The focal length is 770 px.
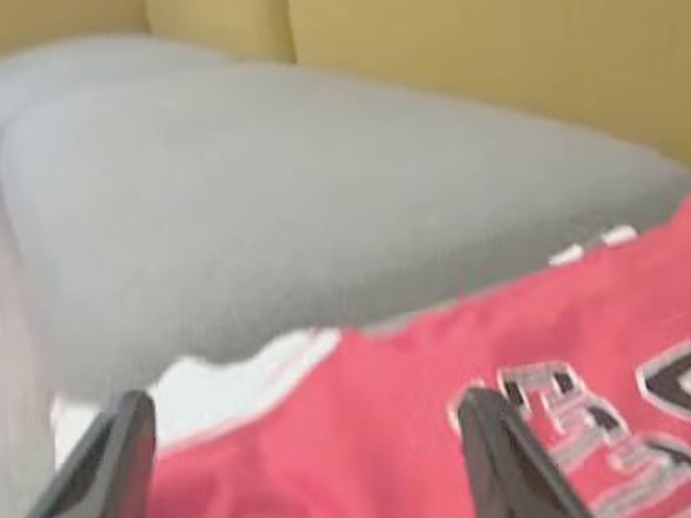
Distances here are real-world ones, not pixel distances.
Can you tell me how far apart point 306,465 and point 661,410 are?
0.129m

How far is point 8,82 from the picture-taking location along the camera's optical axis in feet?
5.834

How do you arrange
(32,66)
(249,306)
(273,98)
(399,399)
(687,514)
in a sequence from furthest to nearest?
(32,66)
(273,98)
(249,306)
(399,399)
(687,514)

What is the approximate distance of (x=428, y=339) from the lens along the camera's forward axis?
349 millimetres

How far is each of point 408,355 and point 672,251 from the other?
159mm

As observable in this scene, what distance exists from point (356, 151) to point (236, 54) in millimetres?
1169

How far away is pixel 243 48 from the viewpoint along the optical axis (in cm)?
180.3

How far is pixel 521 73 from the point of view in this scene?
3.158ft

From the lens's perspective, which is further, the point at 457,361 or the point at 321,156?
the point at 321,156

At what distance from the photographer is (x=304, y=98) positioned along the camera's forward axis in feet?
3.359

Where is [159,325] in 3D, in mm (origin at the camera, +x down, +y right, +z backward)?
(45, -126, -515)

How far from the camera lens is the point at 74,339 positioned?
578mm

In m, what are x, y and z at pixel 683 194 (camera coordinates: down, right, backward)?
(-0.053, 0.284, -0.669)

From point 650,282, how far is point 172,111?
0.777m

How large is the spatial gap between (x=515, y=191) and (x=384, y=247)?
0.132m

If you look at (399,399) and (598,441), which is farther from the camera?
(399,399)

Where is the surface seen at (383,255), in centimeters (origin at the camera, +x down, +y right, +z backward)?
(-0.2, 2.7, -56.4)

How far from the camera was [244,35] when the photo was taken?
176.5 centimetres

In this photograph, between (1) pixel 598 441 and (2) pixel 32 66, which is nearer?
(1) pixel 598 441

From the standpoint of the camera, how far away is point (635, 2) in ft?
2.594

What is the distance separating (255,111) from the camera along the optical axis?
0.961 metres

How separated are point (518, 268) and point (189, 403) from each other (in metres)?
0.337

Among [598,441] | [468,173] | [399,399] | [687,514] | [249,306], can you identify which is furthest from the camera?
[468,173]
